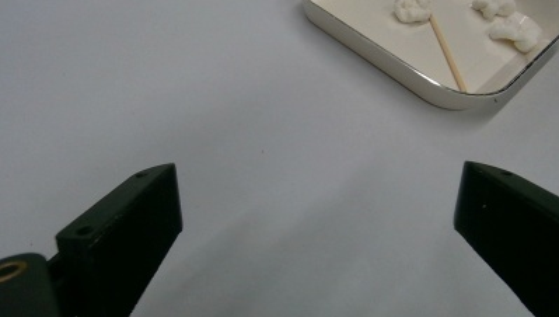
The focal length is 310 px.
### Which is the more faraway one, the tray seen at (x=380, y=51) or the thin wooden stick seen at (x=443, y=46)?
thin wooden stick

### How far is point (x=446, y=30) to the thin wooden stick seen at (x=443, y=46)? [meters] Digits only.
0.021

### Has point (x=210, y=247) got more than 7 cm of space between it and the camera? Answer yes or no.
Yes

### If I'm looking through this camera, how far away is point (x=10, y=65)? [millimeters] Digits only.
179

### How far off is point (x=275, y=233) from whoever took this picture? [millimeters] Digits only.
129

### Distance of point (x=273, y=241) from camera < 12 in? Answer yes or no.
Yes

